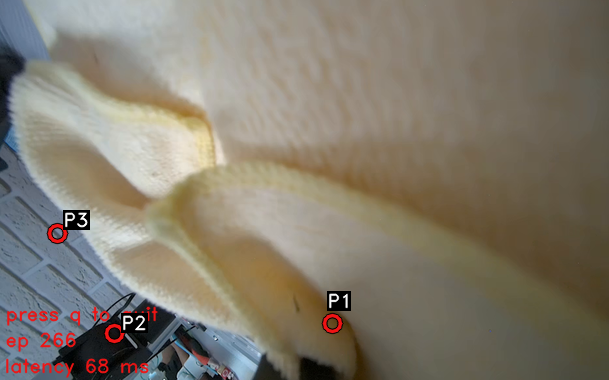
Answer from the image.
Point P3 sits 494 mm from the camera.
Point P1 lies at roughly 81 mm from the camera.
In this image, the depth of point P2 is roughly 367 mm.
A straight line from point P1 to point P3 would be 716 mm long.
